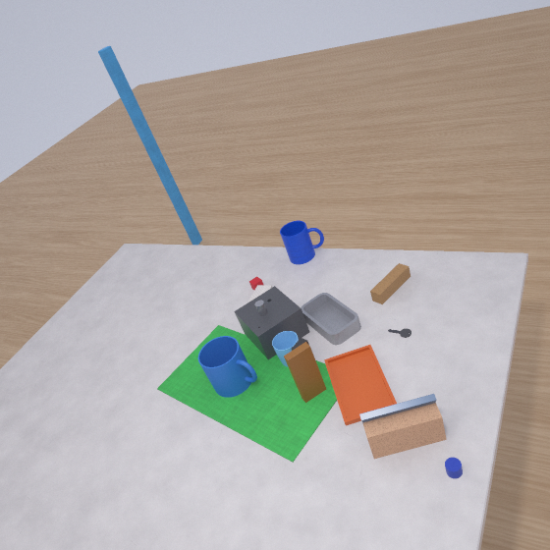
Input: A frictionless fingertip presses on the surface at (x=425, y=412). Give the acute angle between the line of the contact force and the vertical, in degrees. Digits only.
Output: 0
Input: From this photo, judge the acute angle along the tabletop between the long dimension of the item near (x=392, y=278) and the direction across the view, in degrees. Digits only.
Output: 43
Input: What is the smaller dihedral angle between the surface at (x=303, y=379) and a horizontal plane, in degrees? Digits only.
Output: 90
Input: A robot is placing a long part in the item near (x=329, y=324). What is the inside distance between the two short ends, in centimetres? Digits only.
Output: 13
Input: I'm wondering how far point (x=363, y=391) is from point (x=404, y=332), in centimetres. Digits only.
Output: 17
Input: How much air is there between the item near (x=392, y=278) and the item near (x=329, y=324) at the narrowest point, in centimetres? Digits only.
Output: 7
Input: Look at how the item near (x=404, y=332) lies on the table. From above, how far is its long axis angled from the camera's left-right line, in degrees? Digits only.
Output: 20
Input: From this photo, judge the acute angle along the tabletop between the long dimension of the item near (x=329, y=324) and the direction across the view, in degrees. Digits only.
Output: 58
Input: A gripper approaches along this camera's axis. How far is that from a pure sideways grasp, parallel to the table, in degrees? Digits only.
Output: 35
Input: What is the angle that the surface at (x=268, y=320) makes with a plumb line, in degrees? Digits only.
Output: 89
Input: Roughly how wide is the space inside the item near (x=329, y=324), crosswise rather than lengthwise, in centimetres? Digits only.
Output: 7
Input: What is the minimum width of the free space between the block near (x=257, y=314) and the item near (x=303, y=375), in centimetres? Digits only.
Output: 15
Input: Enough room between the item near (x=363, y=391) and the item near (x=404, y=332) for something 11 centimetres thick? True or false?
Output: False.
